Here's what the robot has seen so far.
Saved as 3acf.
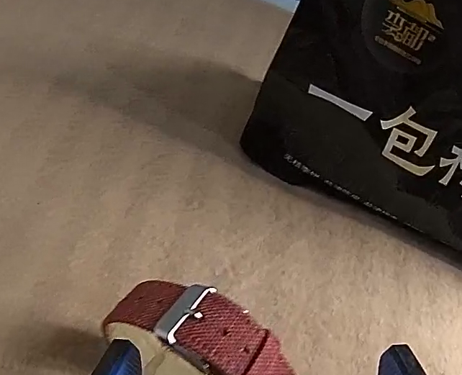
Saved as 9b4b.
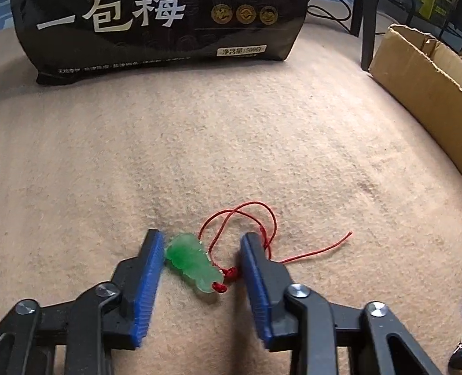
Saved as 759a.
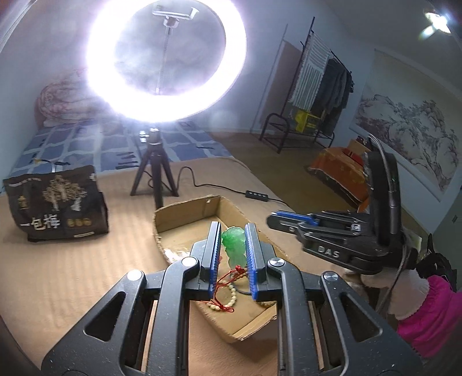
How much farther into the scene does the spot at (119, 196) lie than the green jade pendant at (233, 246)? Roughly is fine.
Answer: The depth gap between the green jade pendant at (233, 246) and the farther spot at (119, 196) is 264mm.
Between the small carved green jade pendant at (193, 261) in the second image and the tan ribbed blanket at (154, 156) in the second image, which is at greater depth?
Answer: Of the small carved green jade pendant at (193, 261) in the second image and the tan ribbed blanket at (154, 156) in the second image, the one with the larger depth is the tan ribbed blanket.
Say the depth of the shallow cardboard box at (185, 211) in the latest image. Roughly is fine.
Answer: The distance from the camera to the shallow cardboard box at (185, 211) in the latest image comes out to 354mm.
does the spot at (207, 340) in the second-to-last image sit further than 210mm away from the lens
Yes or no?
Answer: no
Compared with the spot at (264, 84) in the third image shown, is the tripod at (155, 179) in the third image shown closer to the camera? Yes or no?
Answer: yes
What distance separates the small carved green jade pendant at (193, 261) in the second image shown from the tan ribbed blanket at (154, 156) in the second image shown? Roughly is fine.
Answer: Going straight from the small carved green jade pendant at (193, 261) in the second image shown to the tan ribbed blanket at (154, 156) in the second image shown covers 64mm.
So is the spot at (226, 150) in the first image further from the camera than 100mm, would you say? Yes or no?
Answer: yes
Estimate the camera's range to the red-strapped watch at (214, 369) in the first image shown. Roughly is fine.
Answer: The photo places the red-strapped watch at (214, 369) in the first image shown at a depth of 100mm.
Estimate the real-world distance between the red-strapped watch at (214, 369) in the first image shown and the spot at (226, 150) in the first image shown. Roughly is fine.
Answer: In the real scene, the red-strapped watch at (214, 369) in the first image shown and the spot at (226, 150) in the first image shown are separated by 137mm, point to point.
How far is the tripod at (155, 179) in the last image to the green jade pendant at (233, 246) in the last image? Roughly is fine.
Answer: A string stretched from the tripod at (155, 179) in the last image to the green jade pendant at (233, 246) in the last image would measure 265mm.
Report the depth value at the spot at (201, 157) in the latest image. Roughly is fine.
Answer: The distance from the camera to the spot at (201, 157) in the latest image comes out to 667mm.
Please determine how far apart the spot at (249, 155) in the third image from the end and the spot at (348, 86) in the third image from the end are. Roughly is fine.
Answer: The distance separating the spot at (249, 155) in the third image from the end and the spot at (348, 86) in the third image from the end is roughly 65mm.
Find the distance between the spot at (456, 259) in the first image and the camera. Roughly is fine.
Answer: The range from the camera to the spot at (456, 259) in the first image is 224mm.
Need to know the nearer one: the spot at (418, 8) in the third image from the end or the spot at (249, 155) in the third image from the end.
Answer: For the spot at (418, 8) in the third image from the end versus the spot at (249, 155) in the third image from the end, closer to the camera is the spot at (418, 8) in the third image from the end.
